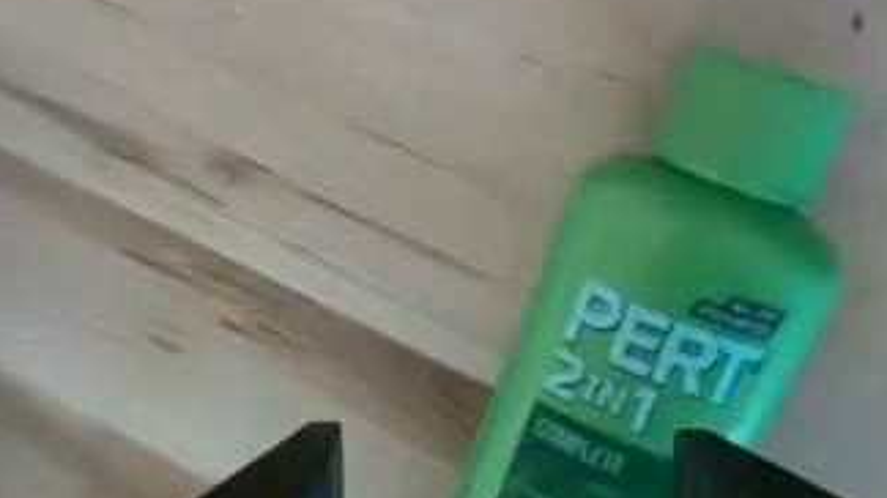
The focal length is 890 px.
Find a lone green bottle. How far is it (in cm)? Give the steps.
Pixel: (633, 463)
Opposite edges: (523, 315), (765, 425)
Apparent size = √((765 − 523)² + (425 − 315)²) = 266 px
True size ≈ 3.6 cm
Distance = focal length × true size ÷ apparent size = 890 × 3.6 ÷ 266 = 12.0 cm
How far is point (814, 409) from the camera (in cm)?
13.5
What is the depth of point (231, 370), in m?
0.164
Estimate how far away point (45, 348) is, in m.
0.176
